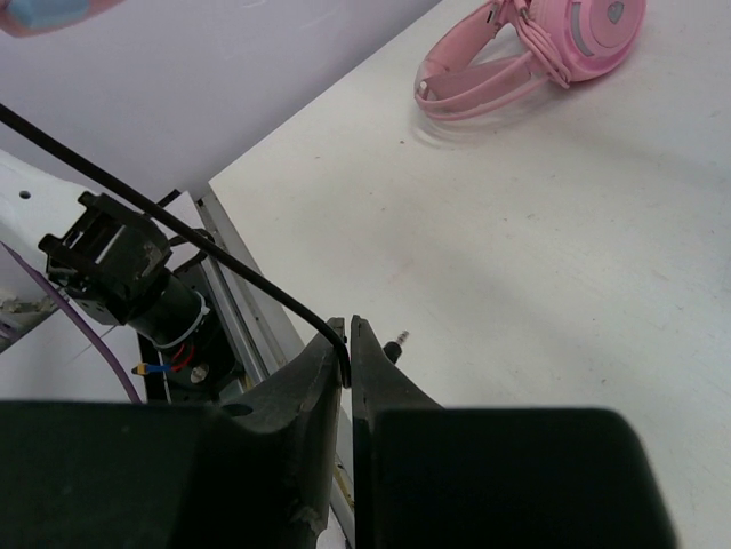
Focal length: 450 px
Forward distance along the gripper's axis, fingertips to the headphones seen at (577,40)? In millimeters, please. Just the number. 309
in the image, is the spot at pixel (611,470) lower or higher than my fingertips lower
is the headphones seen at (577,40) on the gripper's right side yes
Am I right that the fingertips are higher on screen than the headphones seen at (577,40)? no
